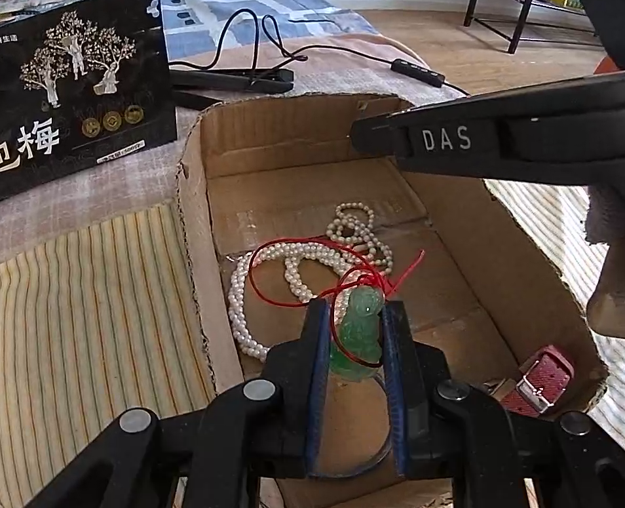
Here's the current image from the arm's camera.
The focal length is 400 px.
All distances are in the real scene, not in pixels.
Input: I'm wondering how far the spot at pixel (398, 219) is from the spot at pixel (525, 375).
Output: It's about 15.8cm.
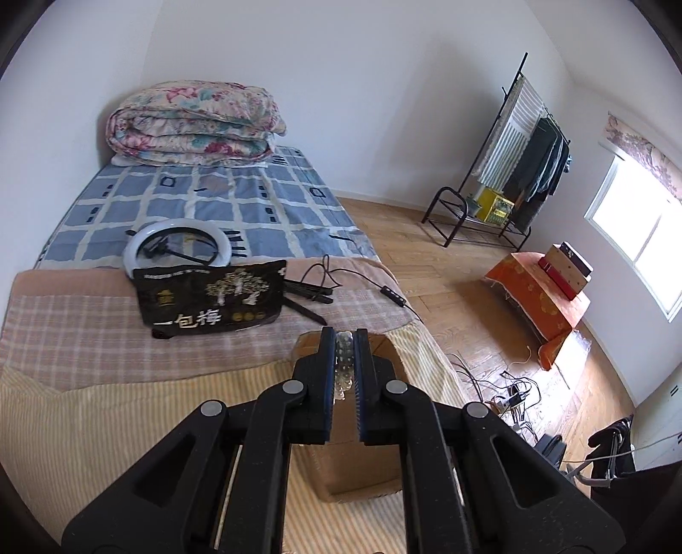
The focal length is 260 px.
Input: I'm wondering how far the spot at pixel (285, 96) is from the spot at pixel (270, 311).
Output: It's about 131.1cm.
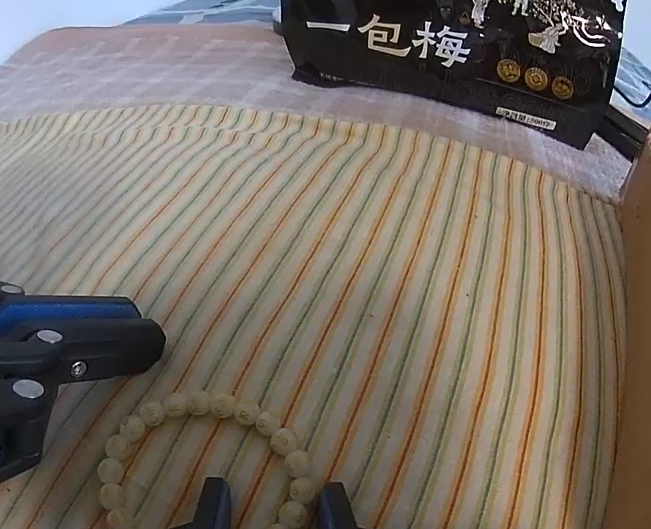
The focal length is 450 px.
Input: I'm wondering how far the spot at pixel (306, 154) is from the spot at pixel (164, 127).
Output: It's about 9.2cm.
